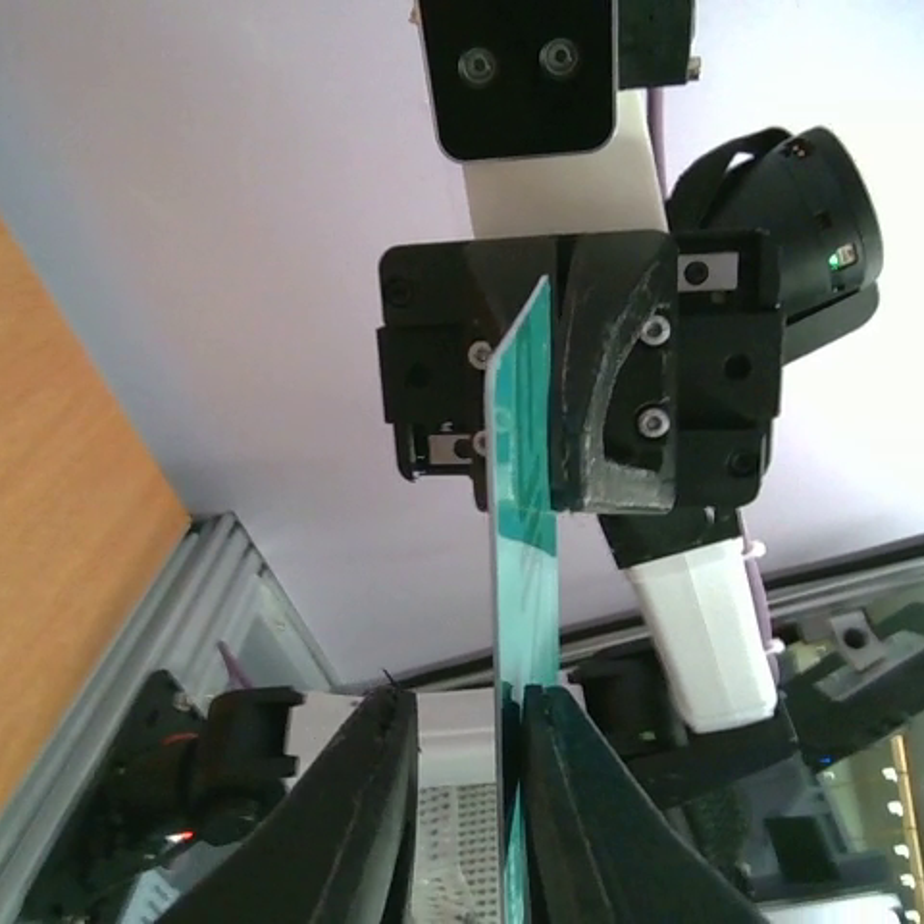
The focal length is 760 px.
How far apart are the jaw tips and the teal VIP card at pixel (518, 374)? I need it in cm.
4.5 cm

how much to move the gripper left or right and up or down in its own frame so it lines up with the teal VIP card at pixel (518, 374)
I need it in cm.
right by 0.6 cm; up by 4.0 cm

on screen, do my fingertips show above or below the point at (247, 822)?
above

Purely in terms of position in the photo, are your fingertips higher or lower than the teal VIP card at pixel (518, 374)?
lower

